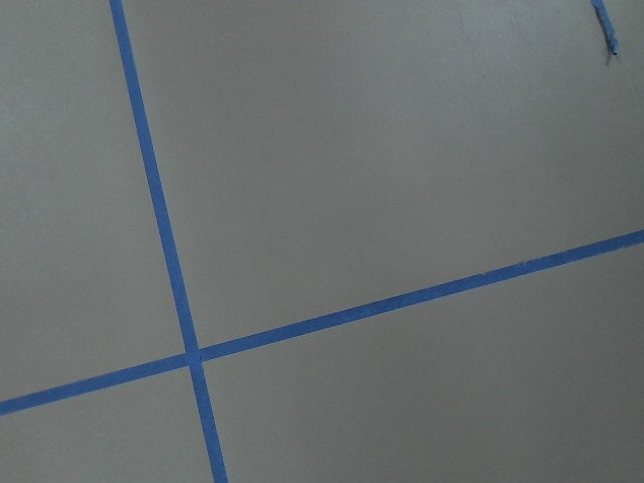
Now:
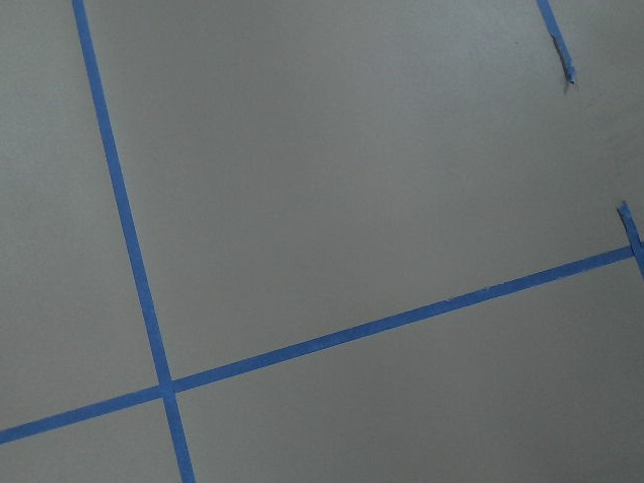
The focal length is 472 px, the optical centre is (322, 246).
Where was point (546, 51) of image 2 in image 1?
[588, 21]
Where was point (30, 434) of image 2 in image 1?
[52, 401]
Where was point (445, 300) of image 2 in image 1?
[481, 274]
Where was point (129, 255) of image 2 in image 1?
[156, 219]
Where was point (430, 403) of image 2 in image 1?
[464, 378]
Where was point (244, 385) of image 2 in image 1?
[273, 355]
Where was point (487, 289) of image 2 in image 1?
[524, 263]
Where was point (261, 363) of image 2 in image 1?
[290, 333]
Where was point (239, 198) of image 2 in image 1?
[271, 164]
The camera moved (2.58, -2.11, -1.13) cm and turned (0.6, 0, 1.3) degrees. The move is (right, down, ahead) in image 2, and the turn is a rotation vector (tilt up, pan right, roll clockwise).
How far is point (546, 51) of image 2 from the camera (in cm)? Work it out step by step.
Same point in image 1: (588, 21)
Lens distortion: small
With the camera's turn undone = (588, 21) rotated by (-0.6, 0, -1.3) degrees = (582, 21)
Parallax in x = 582 - 546 = 36 px
Pixels from centre = 582 - 322 = 260 px
Depth = (focal length · move right - pixels from centre · move ahead) / parallax = (472 · 2.58 - 260 · (-1.13)) / 36 = (1217.76 - (-293.8)) / 36 = 1511.56 / 36 = 42.0 cm
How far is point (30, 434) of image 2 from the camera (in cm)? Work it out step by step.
Same point in image 1: (52, 401)
Lens distortion: small
With the camera's turn undone = (52, 401) rotated by (-0.6, 0, -1.3) degrees = (55, 413)
Parallax in x = 55 - 30 = 25 px
Pixels from centre = 55 - 322 = -267 px
Depth = (focal length · move right - pixels from centre · move ahead) / parallax = (472 · 2.58 - (-267) · (-1.13)) / 25 = (1217.76 - 301.71) / 25 = 916.05 / 25 = 36.6 cm
